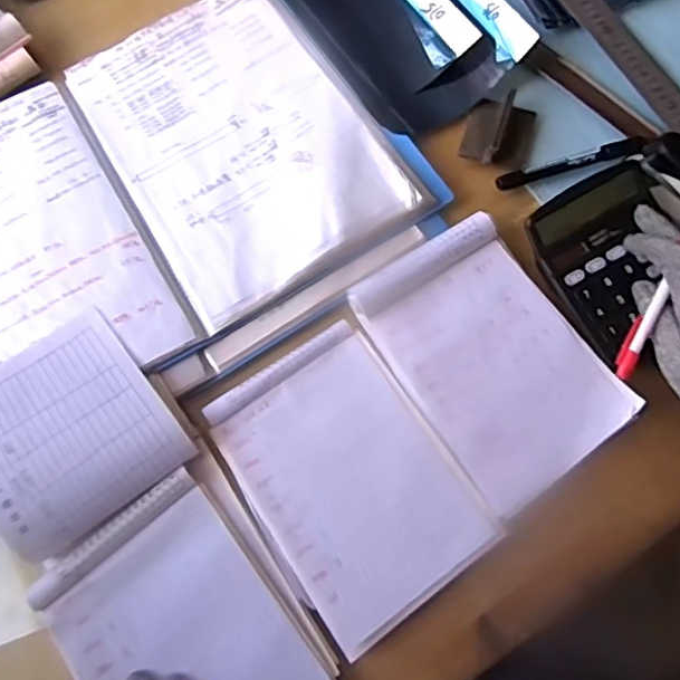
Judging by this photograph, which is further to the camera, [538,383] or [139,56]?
[139,56]

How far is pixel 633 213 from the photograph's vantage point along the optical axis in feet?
1.71

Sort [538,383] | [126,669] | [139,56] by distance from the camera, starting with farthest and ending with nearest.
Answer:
[139,56]
[538,383]
[126,669]

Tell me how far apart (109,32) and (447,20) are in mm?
349

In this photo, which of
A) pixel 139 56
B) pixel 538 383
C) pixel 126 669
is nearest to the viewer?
pixel 126 669

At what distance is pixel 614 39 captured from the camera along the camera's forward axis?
1.954ft

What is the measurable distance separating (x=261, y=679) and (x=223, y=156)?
1.319ft

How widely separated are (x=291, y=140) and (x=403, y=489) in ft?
1.01

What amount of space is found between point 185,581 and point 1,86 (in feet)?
1.54

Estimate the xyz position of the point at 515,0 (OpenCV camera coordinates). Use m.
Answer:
(0.172, -0.332, 0.582)

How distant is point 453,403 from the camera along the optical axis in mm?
502

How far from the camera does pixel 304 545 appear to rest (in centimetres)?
47.7

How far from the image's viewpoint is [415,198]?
1.739 feet

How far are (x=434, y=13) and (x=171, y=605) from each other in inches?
21.94

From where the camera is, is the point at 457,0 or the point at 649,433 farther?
the point at 457,0

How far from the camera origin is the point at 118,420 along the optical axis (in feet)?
1.55

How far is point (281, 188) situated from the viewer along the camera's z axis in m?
0.53

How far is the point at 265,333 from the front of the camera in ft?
1.72

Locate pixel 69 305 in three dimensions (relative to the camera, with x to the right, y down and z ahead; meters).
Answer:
(-0.219, -0.029, 0.502)

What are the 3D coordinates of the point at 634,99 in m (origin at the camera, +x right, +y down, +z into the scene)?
(0.278, -0.228, 0.580)

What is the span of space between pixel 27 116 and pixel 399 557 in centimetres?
49.5

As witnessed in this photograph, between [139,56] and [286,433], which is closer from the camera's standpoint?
[286,433]

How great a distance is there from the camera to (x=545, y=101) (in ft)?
1.93
